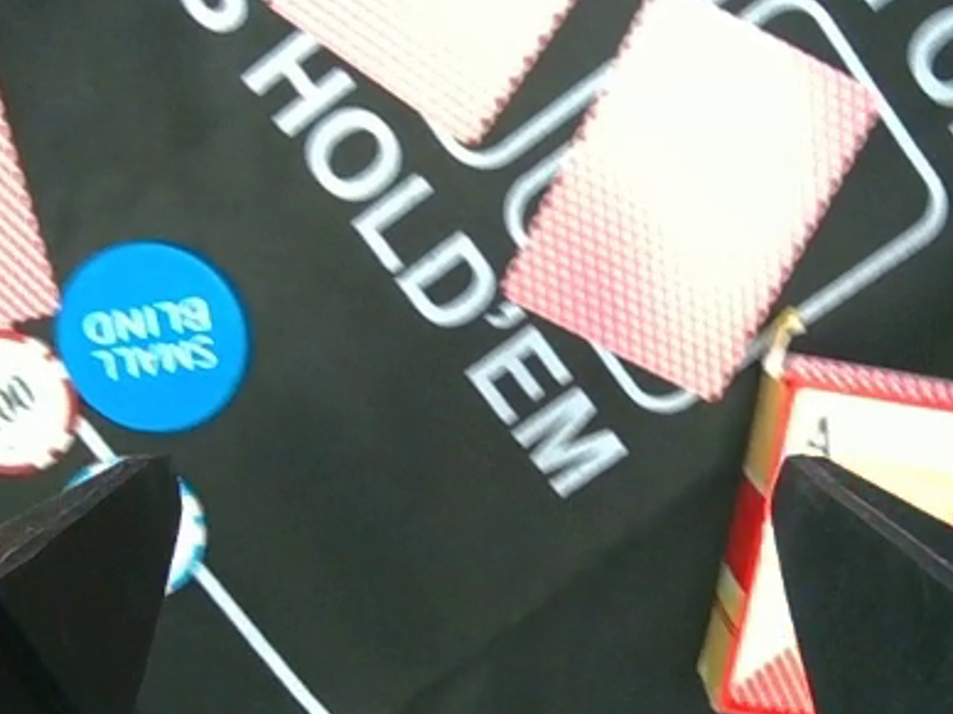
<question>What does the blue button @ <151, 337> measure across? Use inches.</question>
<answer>2.0 in</answer>
